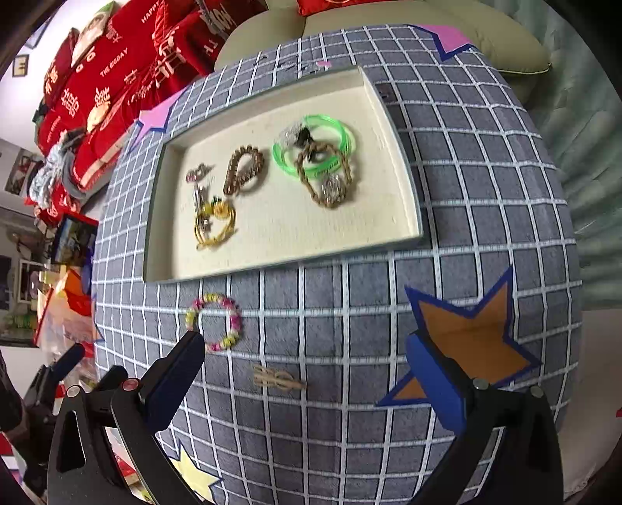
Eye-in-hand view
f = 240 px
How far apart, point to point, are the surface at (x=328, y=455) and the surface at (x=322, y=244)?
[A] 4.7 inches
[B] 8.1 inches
[B]
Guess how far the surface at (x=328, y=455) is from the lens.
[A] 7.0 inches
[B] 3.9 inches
[A]
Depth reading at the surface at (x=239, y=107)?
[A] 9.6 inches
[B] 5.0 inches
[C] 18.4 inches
[A]
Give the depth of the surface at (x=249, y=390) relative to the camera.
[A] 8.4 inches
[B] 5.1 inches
[A]
